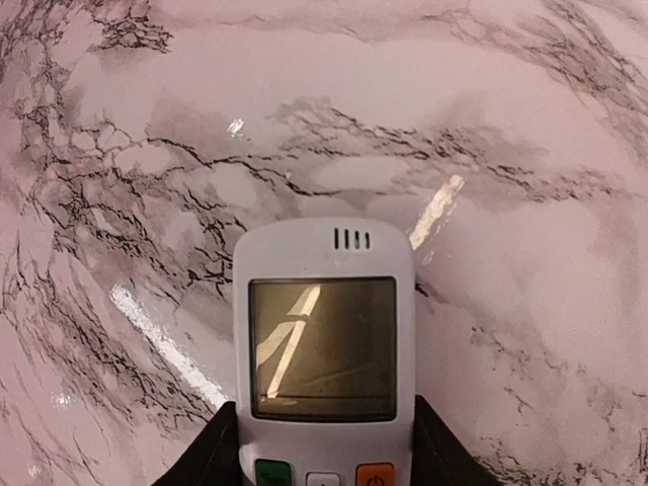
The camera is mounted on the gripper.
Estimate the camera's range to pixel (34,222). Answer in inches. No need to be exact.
6 in
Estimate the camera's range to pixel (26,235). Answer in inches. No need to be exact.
6 in
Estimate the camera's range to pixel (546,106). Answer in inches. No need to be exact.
4 in
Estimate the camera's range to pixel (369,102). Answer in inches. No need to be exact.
4 in
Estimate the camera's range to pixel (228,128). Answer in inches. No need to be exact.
5 in
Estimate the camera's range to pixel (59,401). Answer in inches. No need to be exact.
5 in
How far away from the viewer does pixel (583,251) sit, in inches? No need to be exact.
4 in
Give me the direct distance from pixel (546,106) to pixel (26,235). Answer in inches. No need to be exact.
10 in
